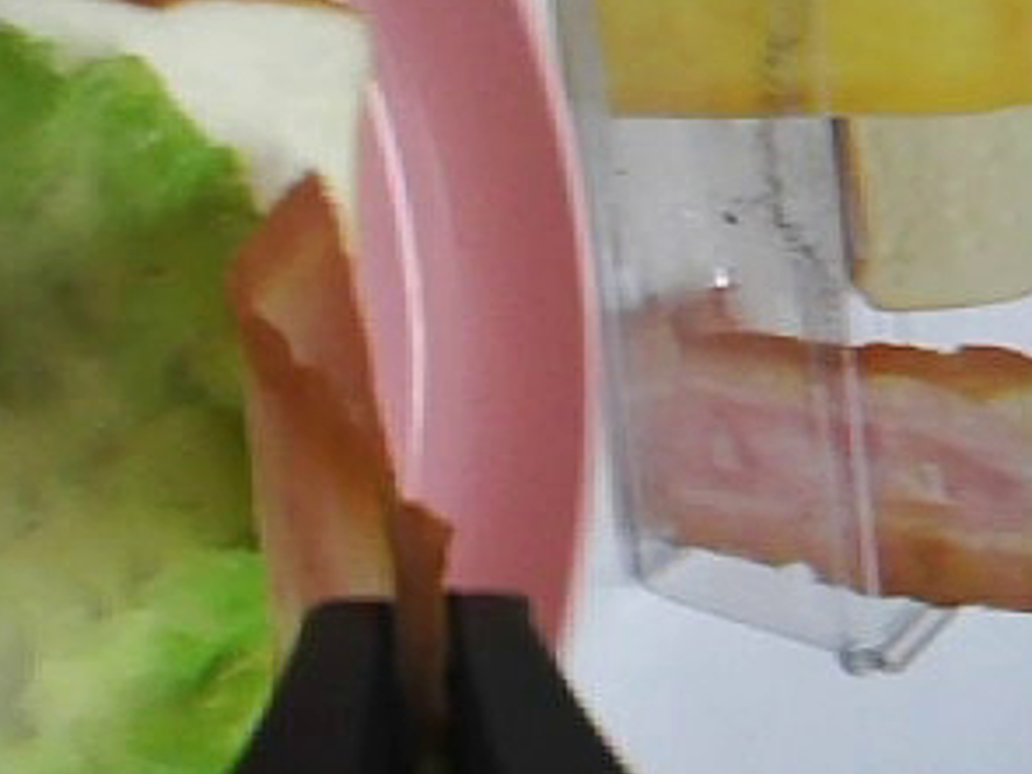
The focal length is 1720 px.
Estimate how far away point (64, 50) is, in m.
0.190
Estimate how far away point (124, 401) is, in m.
0.190
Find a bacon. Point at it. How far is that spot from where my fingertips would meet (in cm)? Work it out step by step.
Where the fingertips would meet: at (398, 720), depth: about 12.1 cm
Bacon: at (984, 492), depth: about 27.8 cm
Forward = object depth - fingertip depth = 27.8 - 12.1 = 15.7 cm
Right of the fingertips: about 9.4 cm
Down from the fingertips: about 0.4 cm
Distance = sqrt(forward^2 + right^2 + down^2) = sqrt(15.7^2 + 9.4^2 + 0.4^2) = 18.3 cm
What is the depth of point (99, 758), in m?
0.198
